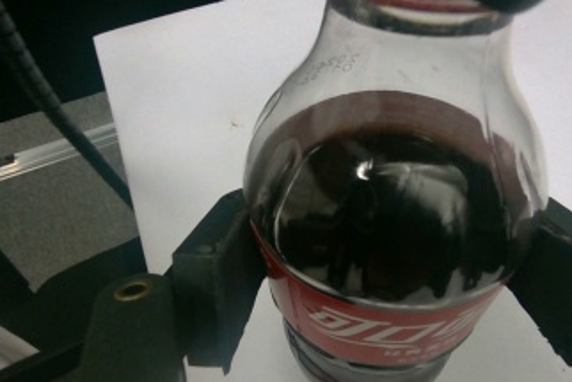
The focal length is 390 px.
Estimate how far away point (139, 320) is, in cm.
6.2
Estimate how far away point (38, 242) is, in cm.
91.7
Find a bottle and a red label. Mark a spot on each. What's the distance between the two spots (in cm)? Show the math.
Bottle: at (397, 196), depth ≈ 6.8 cm
Red label: at (370, 334), depth ≈ 7.9 cm
Difference in the image plane ≈ 2.9 cm
Depth difference = 7.9 - 6.8 = 1.1 cm
Total distance = √(difference in the image plane² + depth difference²) = √(2.9² + 1.1²) = 3.1 cm
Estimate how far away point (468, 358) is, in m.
0.181
